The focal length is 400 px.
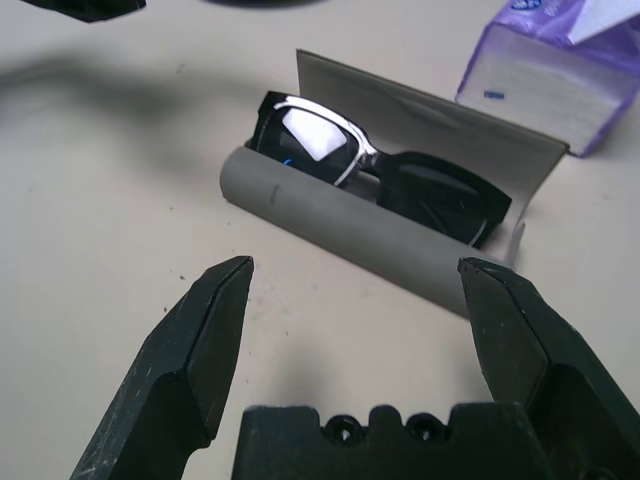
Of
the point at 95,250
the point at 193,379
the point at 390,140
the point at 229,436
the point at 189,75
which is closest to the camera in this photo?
the point at 193,379

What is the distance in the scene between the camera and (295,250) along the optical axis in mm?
202

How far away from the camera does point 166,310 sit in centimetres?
17.7

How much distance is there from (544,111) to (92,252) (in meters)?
0.281

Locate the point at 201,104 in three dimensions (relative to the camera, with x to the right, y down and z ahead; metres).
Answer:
(-0.081, -0.091, 0.269)

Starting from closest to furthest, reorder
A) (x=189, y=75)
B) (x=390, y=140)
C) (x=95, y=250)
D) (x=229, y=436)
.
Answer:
1. (x=229, y=436)
2. (x=95, y=250)
3. (x=390, y=140)
4. (x=189, y=75)

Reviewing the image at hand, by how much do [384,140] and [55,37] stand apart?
0.917 feet

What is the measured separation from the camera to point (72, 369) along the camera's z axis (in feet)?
0.518

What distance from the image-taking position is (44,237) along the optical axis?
0.195 metres

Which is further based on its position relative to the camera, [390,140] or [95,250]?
[390,140]

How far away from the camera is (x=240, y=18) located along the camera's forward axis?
35.0 centimetres

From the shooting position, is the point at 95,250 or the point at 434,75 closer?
the point at 95,250

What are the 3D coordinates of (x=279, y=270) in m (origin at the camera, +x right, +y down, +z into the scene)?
(-0.019, 0.016, 0.194)

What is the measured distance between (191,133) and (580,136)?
0.819 ft

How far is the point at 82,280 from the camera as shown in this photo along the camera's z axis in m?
0.183

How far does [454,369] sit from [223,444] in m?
0.100

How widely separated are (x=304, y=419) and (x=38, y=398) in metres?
0.144

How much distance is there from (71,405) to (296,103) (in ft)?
0.573

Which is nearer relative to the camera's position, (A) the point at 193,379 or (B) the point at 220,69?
(A) the point at 193,379

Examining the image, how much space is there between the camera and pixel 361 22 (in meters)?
0.358

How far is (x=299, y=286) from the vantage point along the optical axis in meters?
0.189

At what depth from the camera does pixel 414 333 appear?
0.178m

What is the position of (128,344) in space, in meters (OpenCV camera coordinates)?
(-0.081, 0.046, 0.166)
